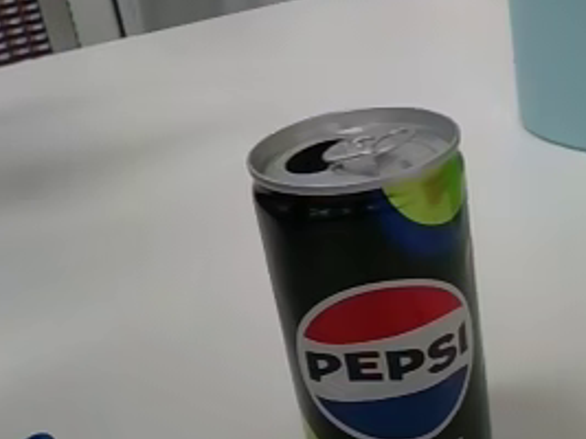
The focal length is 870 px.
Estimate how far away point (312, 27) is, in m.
0.814
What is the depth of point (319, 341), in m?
0.205
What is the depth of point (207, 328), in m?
0.338
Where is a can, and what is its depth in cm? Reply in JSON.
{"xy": [369, 255], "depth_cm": 19.3}
